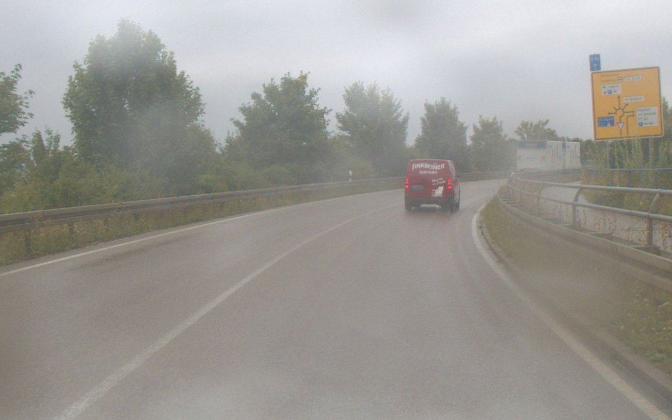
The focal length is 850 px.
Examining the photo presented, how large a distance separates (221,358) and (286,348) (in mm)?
668

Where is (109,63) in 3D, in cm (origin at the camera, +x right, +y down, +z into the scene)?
(-828, -511, 3116)

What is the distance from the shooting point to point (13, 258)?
14.2 meters

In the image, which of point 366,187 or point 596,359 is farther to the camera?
point 366,187

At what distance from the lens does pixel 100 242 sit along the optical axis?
59.1ft

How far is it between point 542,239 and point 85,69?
21.7 m

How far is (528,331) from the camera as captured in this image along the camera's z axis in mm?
8308

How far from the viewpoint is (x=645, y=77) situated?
47421mm

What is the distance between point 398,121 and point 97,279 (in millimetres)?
56569

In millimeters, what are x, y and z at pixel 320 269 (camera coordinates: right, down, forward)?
(-247, 882, 13373)

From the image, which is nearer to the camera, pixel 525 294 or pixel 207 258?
pixel 525 294

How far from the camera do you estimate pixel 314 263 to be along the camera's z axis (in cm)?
1453

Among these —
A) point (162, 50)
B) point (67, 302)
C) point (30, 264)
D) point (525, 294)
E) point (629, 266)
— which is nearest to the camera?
point (629, 266)

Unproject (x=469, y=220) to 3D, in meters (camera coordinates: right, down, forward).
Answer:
(4.12, 0.32, 26.29)

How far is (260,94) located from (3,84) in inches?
1300

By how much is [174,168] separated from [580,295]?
23280 millimetres

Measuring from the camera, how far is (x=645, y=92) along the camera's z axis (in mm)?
47467

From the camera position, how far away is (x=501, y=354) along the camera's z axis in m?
7.27

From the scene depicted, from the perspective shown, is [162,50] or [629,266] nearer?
[629,266]

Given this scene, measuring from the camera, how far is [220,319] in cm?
887

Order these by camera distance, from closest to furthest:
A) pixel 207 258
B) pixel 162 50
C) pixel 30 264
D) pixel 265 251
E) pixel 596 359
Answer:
pixel 596 359
pixel 30 264
pixel 207 258
pixel 265 251
pixel 162 50

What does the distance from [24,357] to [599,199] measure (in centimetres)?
2313

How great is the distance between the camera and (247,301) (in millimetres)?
10143
